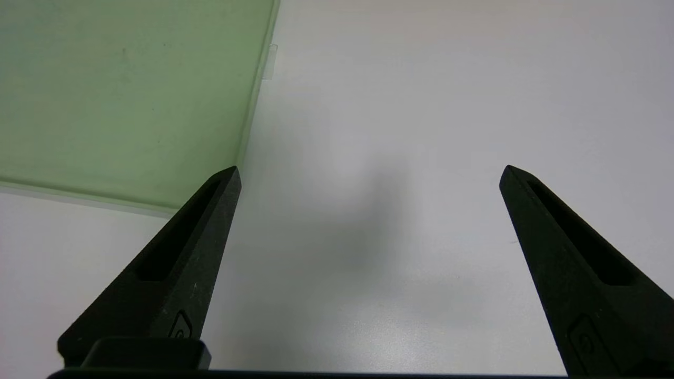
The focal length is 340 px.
**How much distance separates the camera from point <505, 230>?
[A] 46 centimeters
[B] 23 centimeters**
B

**distance from camera to point <656, 202>?
[A] 24 centimeters
[B] 53 centimeters**
A

**Quick one: point <168, 241> or point <525, 353>, which is farther out from the camera?
[A] point <525, 353>
[B] point <168, 241>**
A

**Out of point <429, 256> and point <373, 18>, which one is the farther away?
[A] point <429, 256>
[B] point <373, 18>**
B

**what depth is point <378, 181> at
[A] 24 centimeters
[B] 3 centimeters
[C] 6 centimeters
[D] 12 centimeters**
A

**What distance separates point <505, 230> from point <373, 18>?
[A] 33 centimeters
[B] 19 centimeters
[C] 57 centimeters**
B

